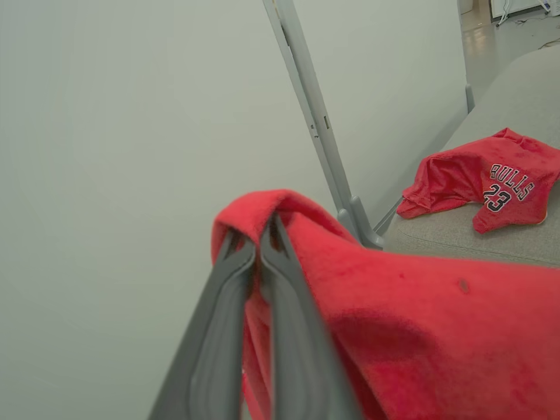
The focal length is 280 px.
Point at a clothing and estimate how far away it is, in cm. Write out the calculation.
Location: (501, 171)
Opposite edges: (478, 231), (497, 133)
Apparent size = sqrt((497 - 478)**2 + (231 - 133)**2) = 100 px
Real size ~ 14.9 cm
Distance from the camera = focal length * real size / apparent size = 280 * 14.9 / 100 = 41.7 cm
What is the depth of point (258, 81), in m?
0.615
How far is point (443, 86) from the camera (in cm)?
113.0
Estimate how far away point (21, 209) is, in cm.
39.0
